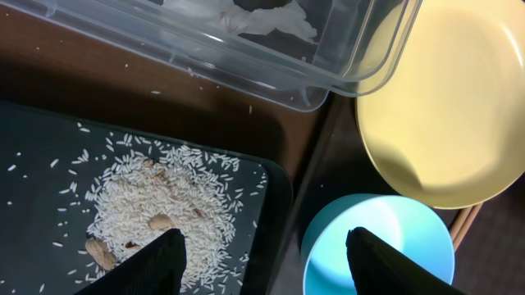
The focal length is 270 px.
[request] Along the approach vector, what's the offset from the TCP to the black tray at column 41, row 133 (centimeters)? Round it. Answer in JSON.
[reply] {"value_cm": 10}
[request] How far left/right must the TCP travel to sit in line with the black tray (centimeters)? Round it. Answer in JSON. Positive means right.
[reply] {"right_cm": -16}
